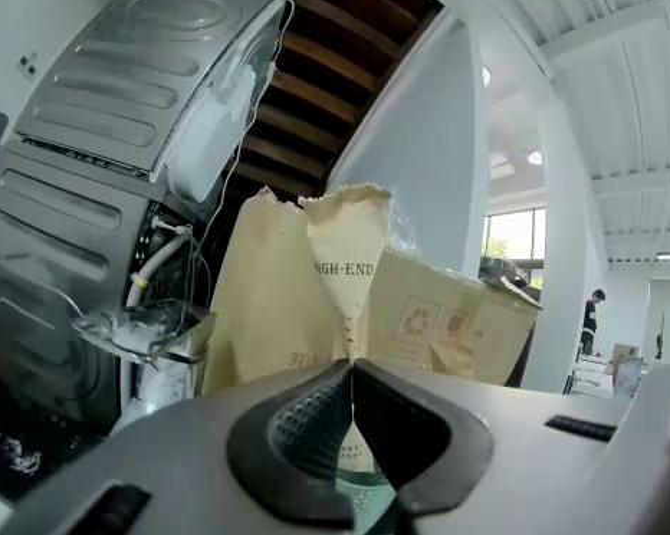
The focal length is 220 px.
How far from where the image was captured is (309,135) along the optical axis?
1541 mm

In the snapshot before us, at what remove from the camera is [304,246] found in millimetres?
184

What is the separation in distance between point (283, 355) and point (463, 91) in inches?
46.90

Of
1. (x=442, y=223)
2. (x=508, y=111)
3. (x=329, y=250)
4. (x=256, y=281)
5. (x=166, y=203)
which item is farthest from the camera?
(x=508, y=111)

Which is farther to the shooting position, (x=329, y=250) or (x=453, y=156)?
(x=453, y=156)

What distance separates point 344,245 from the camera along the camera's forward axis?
10.7 cm

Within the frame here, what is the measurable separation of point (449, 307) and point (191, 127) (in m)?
0.593

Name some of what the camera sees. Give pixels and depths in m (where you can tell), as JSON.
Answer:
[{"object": "printed wrapper", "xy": [350, 259], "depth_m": 0.107}, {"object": "green cup", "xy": [367, 486]}]

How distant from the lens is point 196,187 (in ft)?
1.572

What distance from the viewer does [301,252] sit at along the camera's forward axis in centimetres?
18.4

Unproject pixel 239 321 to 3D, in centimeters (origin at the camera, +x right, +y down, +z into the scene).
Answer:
(-8.6, 4.9, 18.6)

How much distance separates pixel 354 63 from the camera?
1152 millimetres

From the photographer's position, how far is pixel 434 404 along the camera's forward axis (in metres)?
0.066

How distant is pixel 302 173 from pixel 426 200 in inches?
52.58

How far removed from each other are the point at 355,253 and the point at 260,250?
10.7cm

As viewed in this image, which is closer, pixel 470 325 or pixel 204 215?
pixel 470 325

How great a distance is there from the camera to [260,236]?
0.187 metres

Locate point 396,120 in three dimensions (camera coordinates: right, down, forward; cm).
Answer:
(39.8, -97.2, 122.5)
